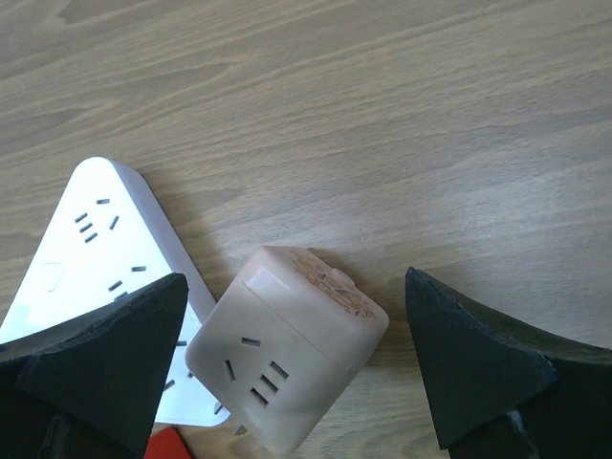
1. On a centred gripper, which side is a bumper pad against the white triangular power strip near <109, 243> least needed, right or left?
right
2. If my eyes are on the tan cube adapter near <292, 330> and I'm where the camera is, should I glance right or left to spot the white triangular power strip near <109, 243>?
left
